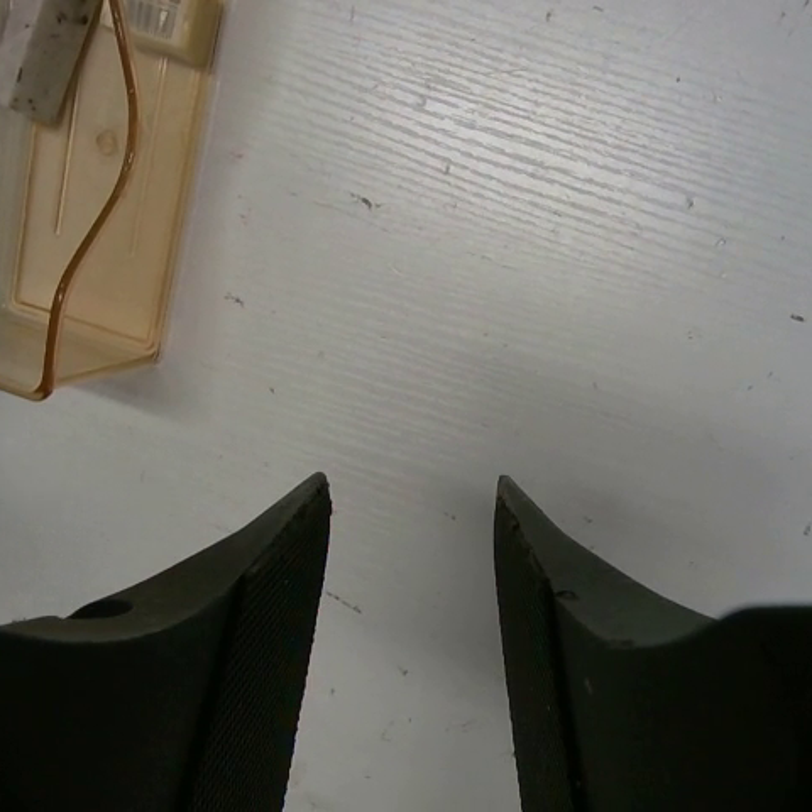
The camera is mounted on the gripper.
The forward offset of the grey eraser from the gripper's fingertips along the approach axis is 16.2 centimeters.
To be in line with the grey eraser, the fingertips should slide 13.0 centimeters to the left.
